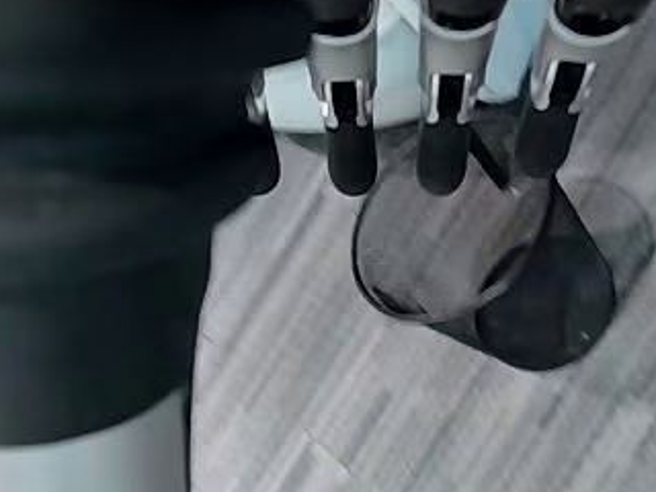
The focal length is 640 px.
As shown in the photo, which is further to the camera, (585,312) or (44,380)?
(585,312)

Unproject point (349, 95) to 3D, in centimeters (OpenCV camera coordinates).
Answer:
(0.6, -3.7, 16.4)

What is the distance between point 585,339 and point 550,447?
11.9 cm

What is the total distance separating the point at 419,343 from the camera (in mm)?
790

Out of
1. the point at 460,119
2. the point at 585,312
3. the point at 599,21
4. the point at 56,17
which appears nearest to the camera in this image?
the point at 56,17

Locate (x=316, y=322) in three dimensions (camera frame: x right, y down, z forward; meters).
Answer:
(-0.015, 0.109, 0.900)

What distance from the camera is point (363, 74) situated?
0.529 ft

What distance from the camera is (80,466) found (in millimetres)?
59

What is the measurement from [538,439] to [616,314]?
0.155 metres

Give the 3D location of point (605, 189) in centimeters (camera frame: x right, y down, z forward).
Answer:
(31.0, -6.1, 72.8)

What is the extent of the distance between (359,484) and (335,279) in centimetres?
28.8

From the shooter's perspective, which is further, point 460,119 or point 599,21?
point 460,119

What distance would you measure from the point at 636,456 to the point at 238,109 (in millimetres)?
670

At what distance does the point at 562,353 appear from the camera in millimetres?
663

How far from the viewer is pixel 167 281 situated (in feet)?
0.185

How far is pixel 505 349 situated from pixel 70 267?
63.8cm

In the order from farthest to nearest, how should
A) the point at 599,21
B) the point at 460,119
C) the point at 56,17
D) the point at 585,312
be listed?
the point at 585,312 > the point at 460,119 > the point at 599,21 > the point at 56,17

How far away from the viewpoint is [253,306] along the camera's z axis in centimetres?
99.4

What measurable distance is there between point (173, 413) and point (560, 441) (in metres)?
0.669

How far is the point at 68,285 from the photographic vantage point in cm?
5.1

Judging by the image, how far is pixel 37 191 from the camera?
48 millimetres

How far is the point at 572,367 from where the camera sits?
673mm

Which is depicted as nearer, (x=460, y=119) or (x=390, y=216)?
(x=460, y=119)
